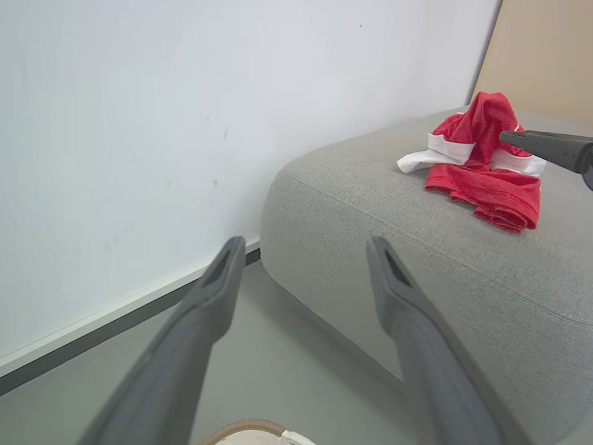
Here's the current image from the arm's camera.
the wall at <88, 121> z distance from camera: 42.2 cm
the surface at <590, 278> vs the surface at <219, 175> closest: The surface at <590, 278>
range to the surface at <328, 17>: 62.5 cm
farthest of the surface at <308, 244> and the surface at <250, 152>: The surface at <250, 152>
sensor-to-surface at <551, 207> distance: 41.8 cm
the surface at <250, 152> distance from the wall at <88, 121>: 29.1 cm
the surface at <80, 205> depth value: 45.8 cm
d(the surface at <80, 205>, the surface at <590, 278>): 67.8 cm
